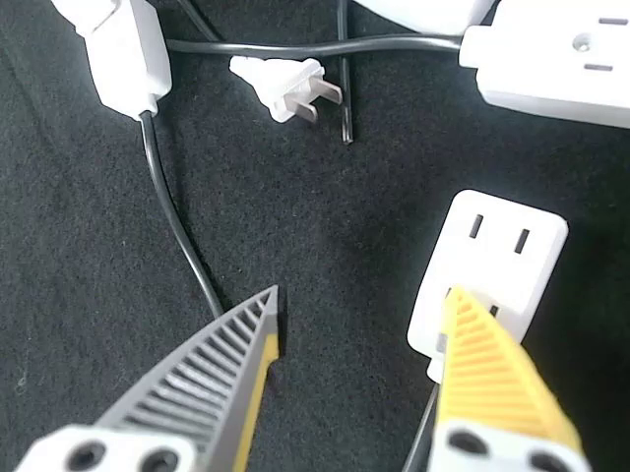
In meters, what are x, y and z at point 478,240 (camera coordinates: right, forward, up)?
(0.039, 0.106, -0.001)

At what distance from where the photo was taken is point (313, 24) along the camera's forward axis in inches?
5.23

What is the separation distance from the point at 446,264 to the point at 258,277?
2.25 inches

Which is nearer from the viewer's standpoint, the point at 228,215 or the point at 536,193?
the point at 536,193

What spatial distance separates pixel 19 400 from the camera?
0.587ft

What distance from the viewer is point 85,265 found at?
0.17 metres

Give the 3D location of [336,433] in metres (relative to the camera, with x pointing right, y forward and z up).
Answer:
(0.006, 0.126, -0.056)

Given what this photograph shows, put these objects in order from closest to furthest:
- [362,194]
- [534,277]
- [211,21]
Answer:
1. [534,277]
2. [362,194]
3. [211,21]

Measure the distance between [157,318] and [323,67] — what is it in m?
0.10

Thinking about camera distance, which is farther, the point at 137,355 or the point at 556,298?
the point at 137,355

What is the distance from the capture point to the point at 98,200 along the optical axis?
6.44 inches

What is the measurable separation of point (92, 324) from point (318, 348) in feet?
0.29

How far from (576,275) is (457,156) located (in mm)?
40

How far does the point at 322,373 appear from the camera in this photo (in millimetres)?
128

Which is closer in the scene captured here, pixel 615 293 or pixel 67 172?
pixel 615 293

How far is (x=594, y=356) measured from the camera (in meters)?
0.10

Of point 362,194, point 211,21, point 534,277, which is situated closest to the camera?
point 534,277

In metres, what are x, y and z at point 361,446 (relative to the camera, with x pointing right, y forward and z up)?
(0.013, 0.123, -0.058)

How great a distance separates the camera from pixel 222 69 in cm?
14.3

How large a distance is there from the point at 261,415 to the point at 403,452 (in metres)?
0.04

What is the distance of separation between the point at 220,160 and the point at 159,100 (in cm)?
3.3

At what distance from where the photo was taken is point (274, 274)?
135mm

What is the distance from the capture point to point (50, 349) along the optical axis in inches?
6.76
